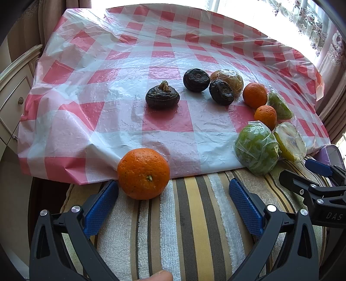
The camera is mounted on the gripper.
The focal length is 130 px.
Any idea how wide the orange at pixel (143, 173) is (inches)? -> 1.5 inches
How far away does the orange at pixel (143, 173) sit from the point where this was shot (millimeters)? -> 88 millimeters
